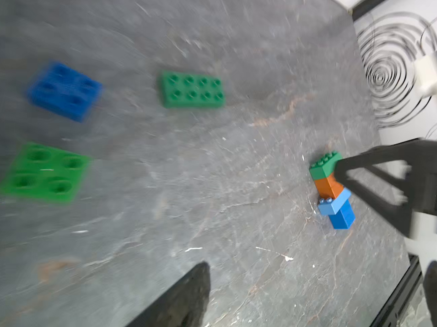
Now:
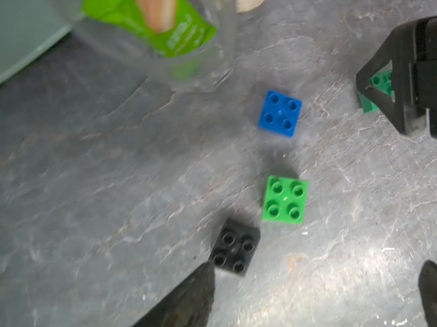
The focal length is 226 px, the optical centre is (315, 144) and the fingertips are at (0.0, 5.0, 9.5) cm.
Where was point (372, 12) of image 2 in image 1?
[200, 42]
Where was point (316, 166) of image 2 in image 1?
[114, 157]
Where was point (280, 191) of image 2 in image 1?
[44, 159]
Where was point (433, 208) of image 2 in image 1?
[244, 209]
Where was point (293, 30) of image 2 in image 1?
[107, 24]
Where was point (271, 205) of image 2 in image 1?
[21, 174]
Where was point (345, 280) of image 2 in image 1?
[134, 286]
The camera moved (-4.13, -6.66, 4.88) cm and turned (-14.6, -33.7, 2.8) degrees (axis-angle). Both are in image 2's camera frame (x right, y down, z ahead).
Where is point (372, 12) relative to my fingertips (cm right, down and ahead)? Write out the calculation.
Same point in image 1: (200, 42)
Lens distortion: small
With the camera's turn undone = (200, 42) rotated by (14.6, 33.7, -2.8) degrees = (330, -17)
Parallax in x = 330 − 372 = -42 px
Pixels from centre = 330 − 315 = 15 px
Depth = (focal length × move right − pixels from centre × move ahead) / parallax = (226 × (-4.13) − 15 × 4.88) / (-42) = (-933.38 − 73.2) / (-42) = -1006.58 / (-42) = 24.0 cm
Right of the camera ≈ 6.1 cm
Down from the camera ≈ -13.1 cm
Offset = (right, down, depth) − fingertips = (6.1, -13.1, 24.0) − (0.0, 5.0, 9.5) = (6.1, -18.1, 14.5) cm
Between the fingers? no
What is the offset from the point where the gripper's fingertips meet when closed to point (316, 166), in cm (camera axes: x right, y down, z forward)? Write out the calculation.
Same point in image 1: (114, 157)
Lens distortion: small
With the camera's turn undone = (114, 157) rotated by (14.6, 33.7, -2.8) degrees = (282, 106)
Parallax in y = 106 − 166 = -60 px
Pixels from centre = 106 − 144 = -38 px
Depth = (focal length × move down − pixels from centre × move ahead) / parallax = (226 × (-6.66) − (-38) × 4.88) / (-60) = (-1505.16 − (-185.44)) / (-60) = -1319.72 / (-60) = 22.0 cm
Right of the camera = (x − centre x) × depth / focal length = (316 − 315) × 22.0 / 226 = 0.1 cm
Down from the camera = (y − centre y) × depth / focal length = (166 − 144) × 22.0 / 226 = 2.1 cm
Offset = (right, down, depth) − fingertips = (0.1, 2.1, 22.0) − (0.0, 5.0, 9.5) = (0.1, -2.9, 12.5) cm
Between the fingers? no
